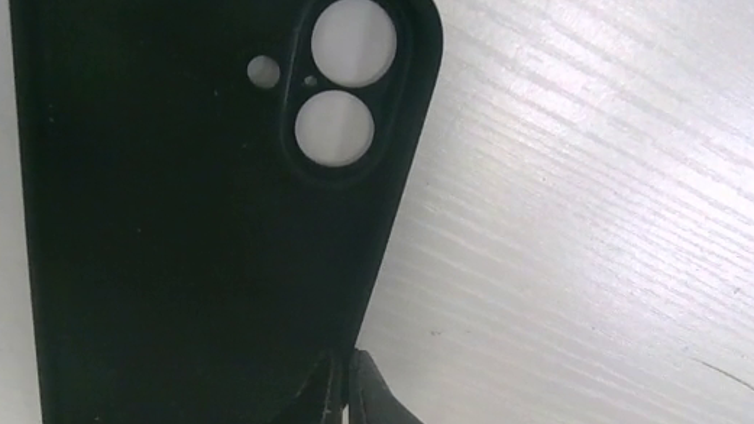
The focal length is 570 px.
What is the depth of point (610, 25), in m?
0.112
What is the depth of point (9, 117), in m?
0.118
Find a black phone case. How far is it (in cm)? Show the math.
Location: (206, 261)
Edge pixels: (25, 199), (398, 199)
Size in pixels = 398 - 25 = 373 px
Actual size ≈ 8.5 cm
Depth = focal length × actual size / size in pixels = 570 × 8.5 / 373 = 13.0 cm
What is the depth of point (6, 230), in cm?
13.3
